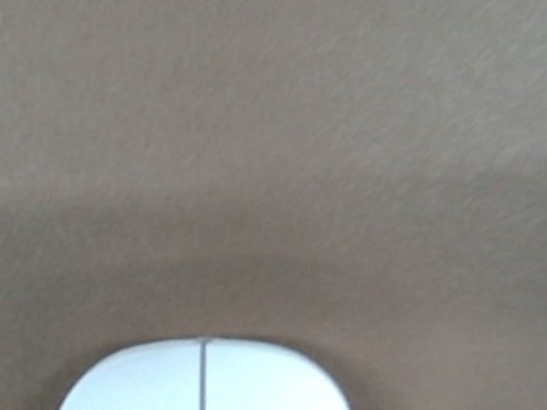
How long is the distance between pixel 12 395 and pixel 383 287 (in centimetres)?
7.2

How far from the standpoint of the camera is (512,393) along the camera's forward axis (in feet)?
0.457

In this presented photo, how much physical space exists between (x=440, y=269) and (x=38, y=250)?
0.239 ft

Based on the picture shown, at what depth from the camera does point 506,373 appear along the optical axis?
0.139 m

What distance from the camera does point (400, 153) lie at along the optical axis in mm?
138

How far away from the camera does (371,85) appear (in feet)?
0.450

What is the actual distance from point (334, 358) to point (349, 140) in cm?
3.9

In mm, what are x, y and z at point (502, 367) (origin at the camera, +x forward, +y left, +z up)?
(139, -42, -30)

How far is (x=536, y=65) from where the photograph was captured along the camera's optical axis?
0.138 m

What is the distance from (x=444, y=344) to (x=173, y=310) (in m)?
0.050

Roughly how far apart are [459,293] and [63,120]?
7.7cm

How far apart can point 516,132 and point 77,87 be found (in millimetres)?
78

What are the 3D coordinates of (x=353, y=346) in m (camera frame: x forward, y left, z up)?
(0.138, -0.015, -0.026)

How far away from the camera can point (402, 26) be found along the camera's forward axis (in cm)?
13.7

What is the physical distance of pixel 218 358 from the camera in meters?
0.126

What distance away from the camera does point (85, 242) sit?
0.137 metres

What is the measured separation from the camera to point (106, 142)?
0.447 ft

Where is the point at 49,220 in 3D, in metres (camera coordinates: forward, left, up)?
(0.137, 0.040, -0.003)
